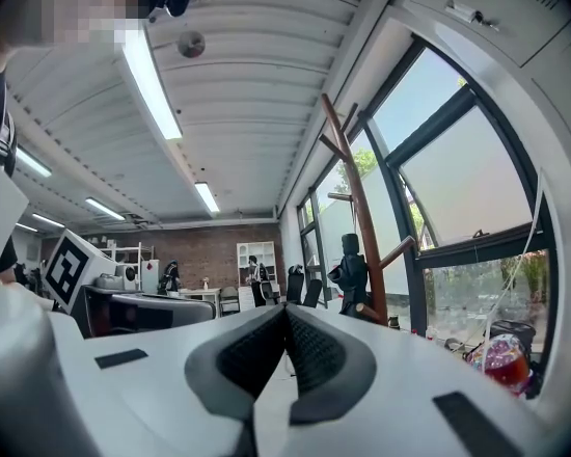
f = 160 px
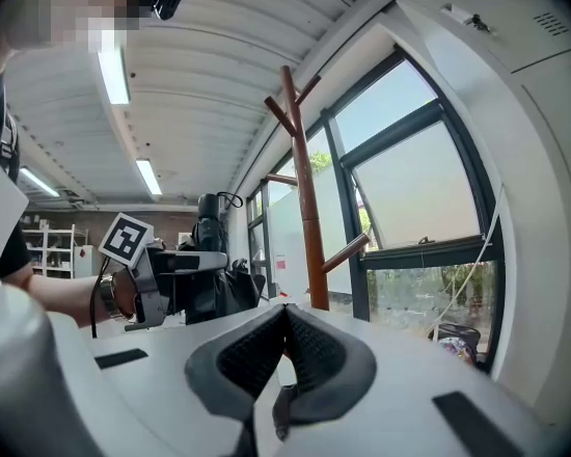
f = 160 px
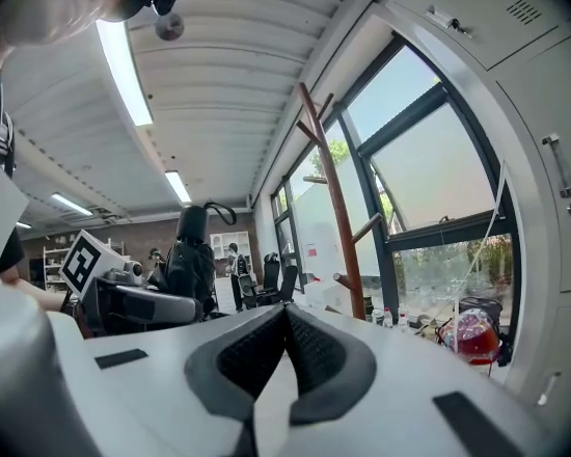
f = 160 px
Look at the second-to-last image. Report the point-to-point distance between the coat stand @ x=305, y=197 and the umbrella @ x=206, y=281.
A straight line from the coat stand @ x=305, y=197 to the umbrella @ x=206, y=281 would be 0.2 metres long.
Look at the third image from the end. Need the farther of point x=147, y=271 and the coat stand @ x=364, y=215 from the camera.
Of point x=147, y=271 and the coat stand @ x=364, y=215, the more distant from the viewpoint is point x=147, y=271.
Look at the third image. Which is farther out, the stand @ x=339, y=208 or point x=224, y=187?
Ranking the stand @ x=339, y=208 and point x=224, y=187 by depth, the farther comes out as point x=224, y=187.
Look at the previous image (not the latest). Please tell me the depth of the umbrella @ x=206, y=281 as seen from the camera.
Seen from the camera, the umbrella @ x=206, y=281 lies at a depth of 0.2 metres.
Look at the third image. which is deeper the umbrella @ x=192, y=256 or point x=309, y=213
Depth comparison of the umbrella @ x=192, y=256 and point x=309, y=213: the farther is point x=309, y=213.
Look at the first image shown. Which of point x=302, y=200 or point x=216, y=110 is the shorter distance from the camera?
Between point x=216, y=110 and point x=302, y=200, the nearer to the camera turns out to be point x=216, y=110.
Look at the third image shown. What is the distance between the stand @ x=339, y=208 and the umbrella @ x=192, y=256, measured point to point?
From the stand @ x=339, y=208 to the umbrella @ x=192, y=256 it is 0.3 metres.
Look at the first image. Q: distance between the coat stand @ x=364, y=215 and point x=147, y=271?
Straight-line distance, the coat stand @ x=364, y=215 to point x=147, y=271: 4.5 metres.
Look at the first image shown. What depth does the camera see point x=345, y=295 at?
Point x=345, y=295 has a depth from the camera of 0.3 metres.
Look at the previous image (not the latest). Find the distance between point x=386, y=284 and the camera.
Seen from the camera, point x=386, y=284 lies at a depth of 1.0 metres.
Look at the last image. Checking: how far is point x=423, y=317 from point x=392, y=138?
From point x=423, y=317 to point x=392, y=138 it is 1.4 metres.
